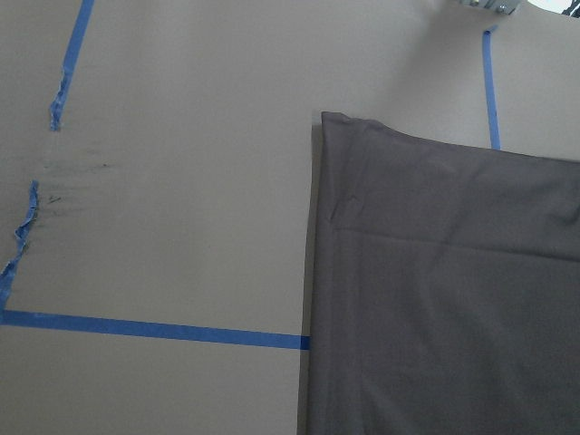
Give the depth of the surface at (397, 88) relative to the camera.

16.3 in

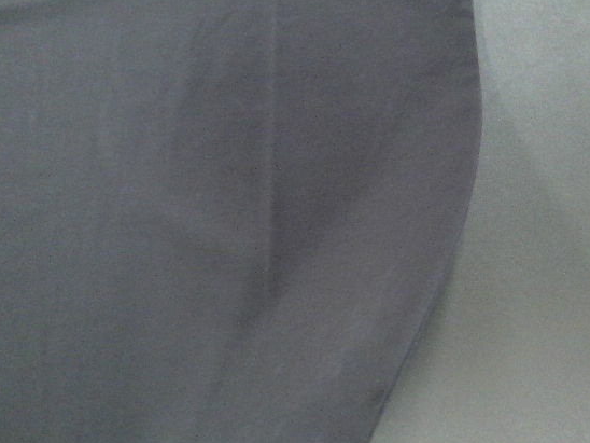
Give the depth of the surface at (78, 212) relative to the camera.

12.9 in

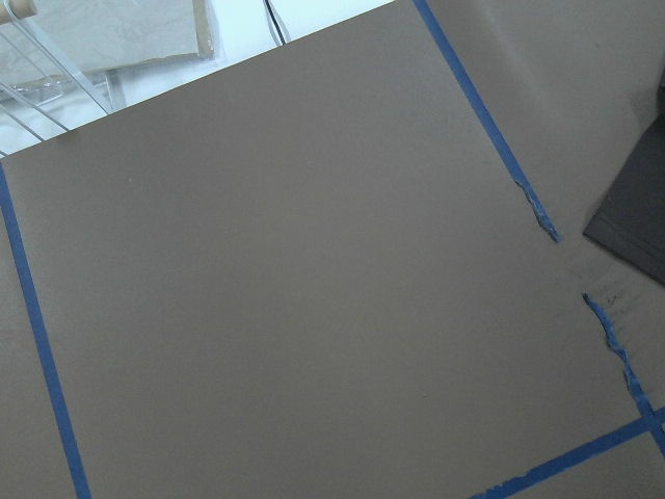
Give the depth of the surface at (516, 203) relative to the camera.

15.4 in

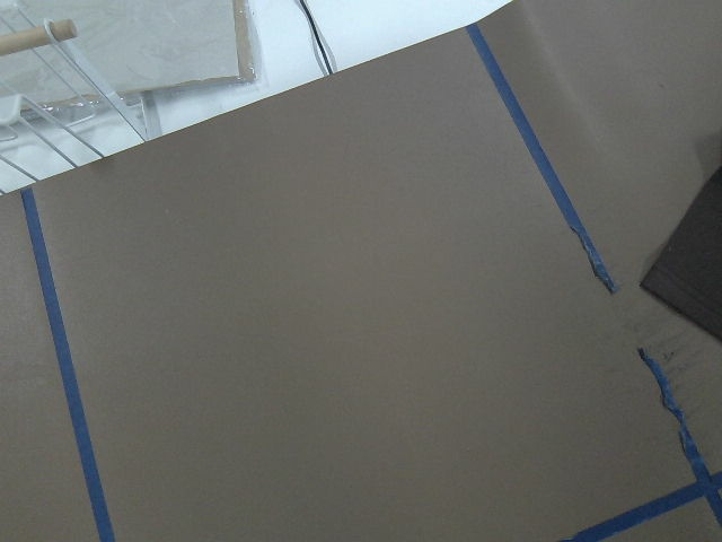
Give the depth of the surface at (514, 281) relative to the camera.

15.8 in

